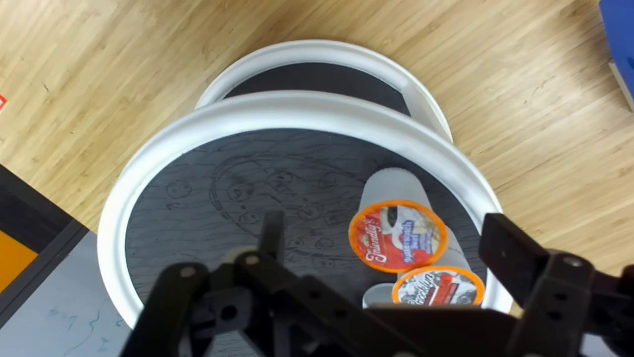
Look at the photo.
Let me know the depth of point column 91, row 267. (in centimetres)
approximately 96.4 centimeters

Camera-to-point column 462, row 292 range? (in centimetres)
approximately 19.7 centimeters

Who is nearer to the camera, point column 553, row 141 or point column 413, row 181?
point column 413, row 181

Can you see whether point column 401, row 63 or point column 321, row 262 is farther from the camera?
point column 401, row 63

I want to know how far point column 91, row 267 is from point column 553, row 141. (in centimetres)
approximately 106.1 centimeters

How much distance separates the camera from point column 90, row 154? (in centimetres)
approximately 43.9 centimeters

